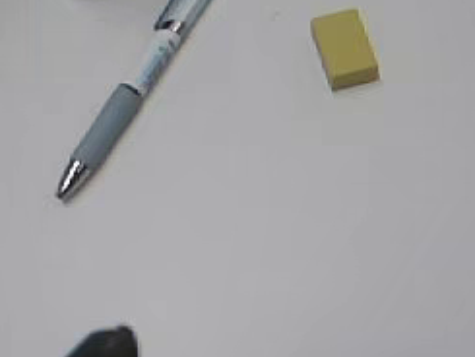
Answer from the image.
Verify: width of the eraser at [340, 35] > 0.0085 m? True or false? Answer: True.
